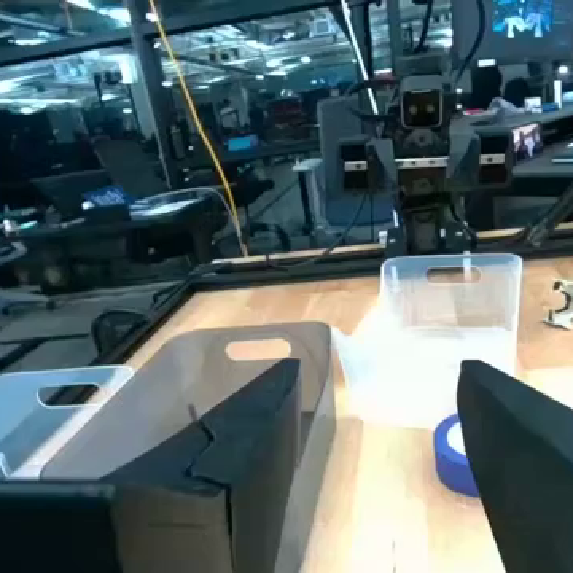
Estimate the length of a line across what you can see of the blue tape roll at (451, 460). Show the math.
Real size ≈ 5.2 cm
Edge pixels: (441, 421), (460, 492)
Size in pixels = √((460 - 441)² + (492 - 421)²) = 73 px
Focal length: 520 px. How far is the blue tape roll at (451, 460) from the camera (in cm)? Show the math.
Distance from the camera = focal length · real size / size in pixels = 520 · 5.2 / 73 = 37.0 cm
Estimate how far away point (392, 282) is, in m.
0.58
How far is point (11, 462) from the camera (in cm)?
41.8
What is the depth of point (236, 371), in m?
0.48
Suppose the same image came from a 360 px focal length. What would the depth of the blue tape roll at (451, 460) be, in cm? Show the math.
Distance from the camera = focal length · real size / size in pixels = 360 · 5.2 / 73 = 25.6 cm
